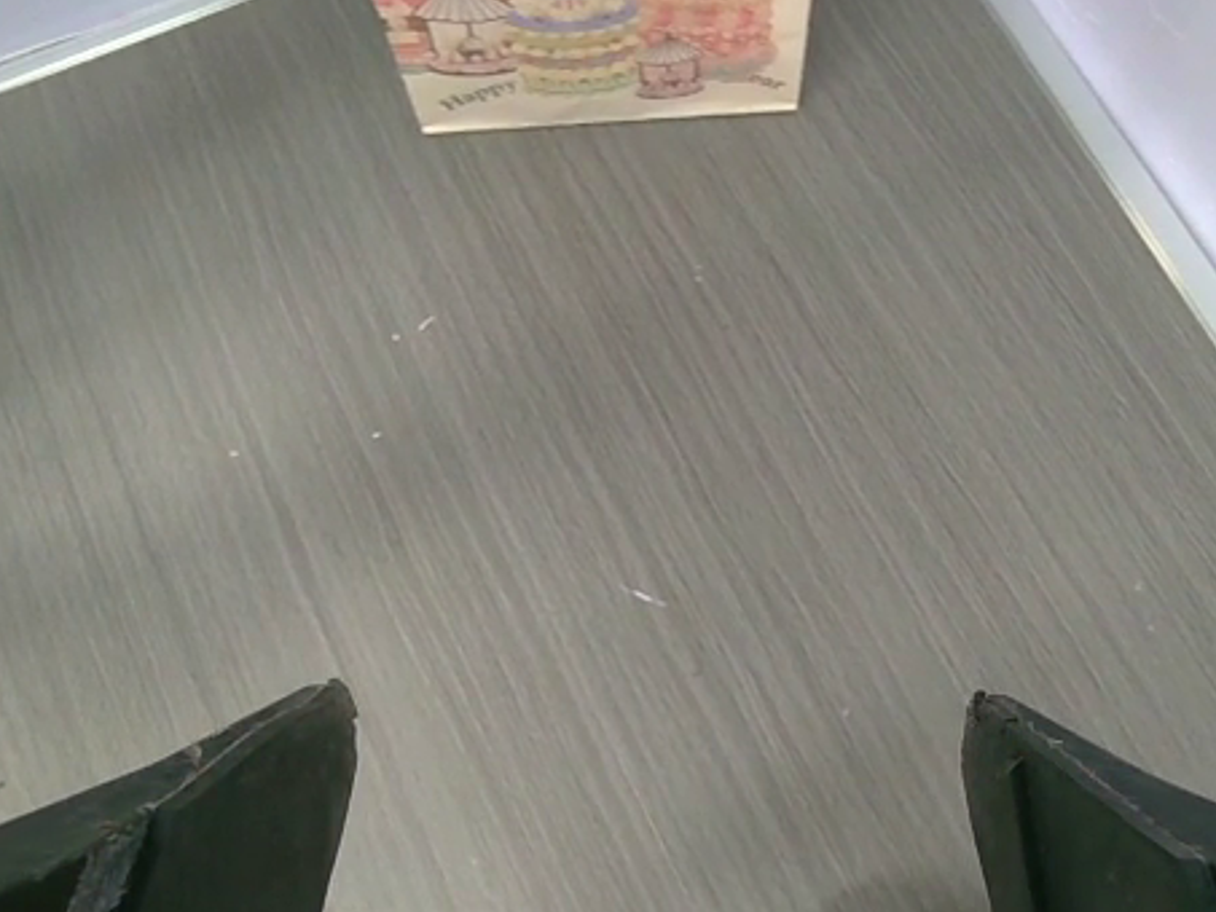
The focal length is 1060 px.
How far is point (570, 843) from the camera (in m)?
0.483
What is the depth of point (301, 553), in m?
0.520
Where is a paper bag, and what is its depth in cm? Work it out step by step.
Position in the image: (511, 38)
Endpoints: (390, 40), (803, 40)
Span in pixels = 803 - 390 = 413 px
Actual span ≈ 20.9 cm
Depth = focal length * actual span / span in pixels = 1060 * 20.9 / 413 = 53.6 cm
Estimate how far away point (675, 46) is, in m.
0.535
